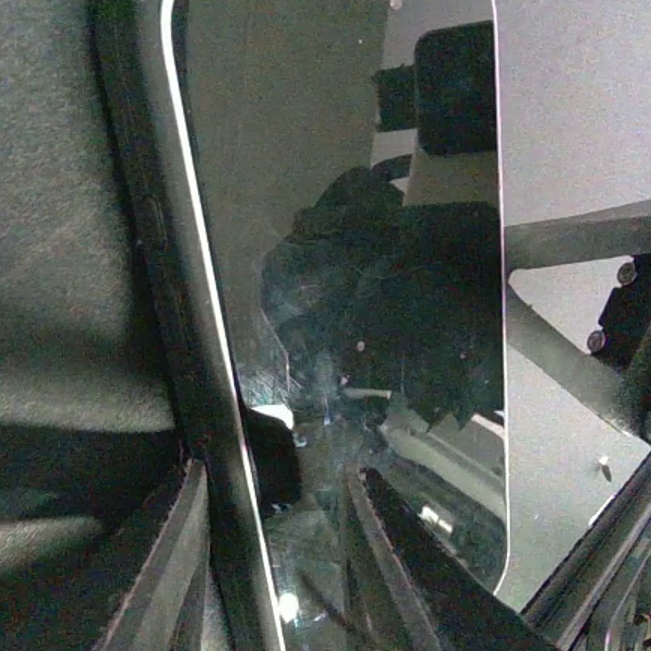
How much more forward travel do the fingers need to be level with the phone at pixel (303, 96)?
Roughly 1.9 cm.

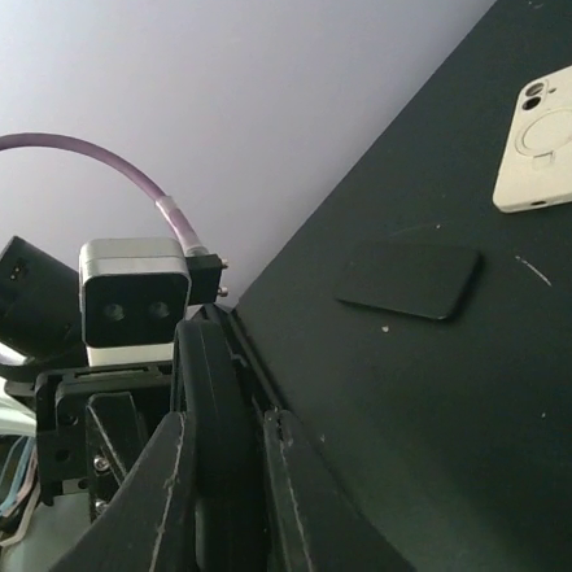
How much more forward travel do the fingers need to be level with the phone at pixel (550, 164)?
Roughly 33.7 cm.

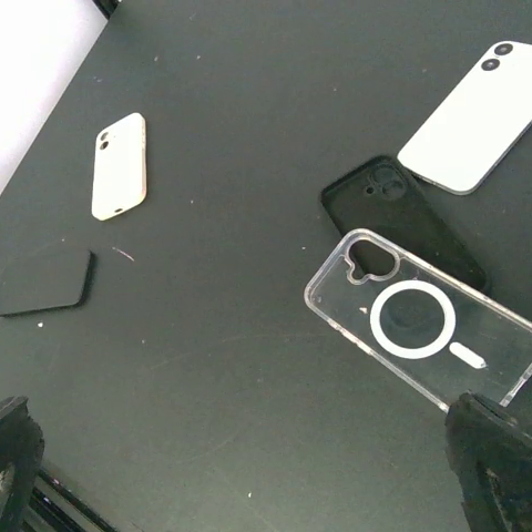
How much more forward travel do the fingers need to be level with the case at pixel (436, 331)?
Roughly 18.2 cm.

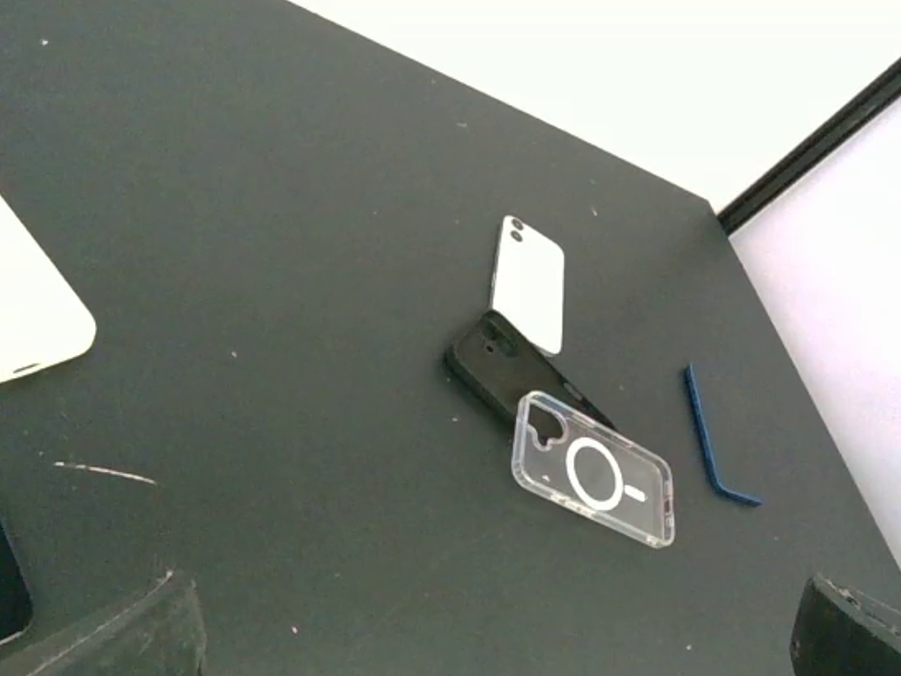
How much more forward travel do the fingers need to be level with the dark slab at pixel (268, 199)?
Roughly 38.3 cm.

